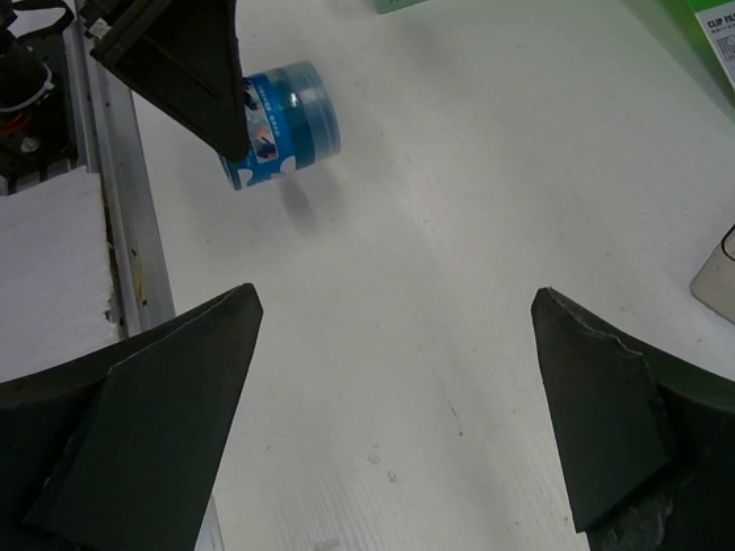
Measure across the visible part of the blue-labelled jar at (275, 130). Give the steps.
True size: about 6.0 cm
Edges: (256, 75), (290, 171)
Apparent size = sqrt((290 - 256)^2 + (171 - 75)^2) = 102 px
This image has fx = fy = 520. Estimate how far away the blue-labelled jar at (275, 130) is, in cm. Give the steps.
Depth = focal length * true size / apparent size = 520 * 6.0 / 102 = 30.6 cm
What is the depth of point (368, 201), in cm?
40.5
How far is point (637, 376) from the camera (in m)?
0.08
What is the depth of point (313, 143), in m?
0.32
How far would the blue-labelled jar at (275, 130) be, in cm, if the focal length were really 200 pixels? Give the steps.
Depth = focal length * true size / apparent size = 200 * 6.0 / 102 = 11.8 cm
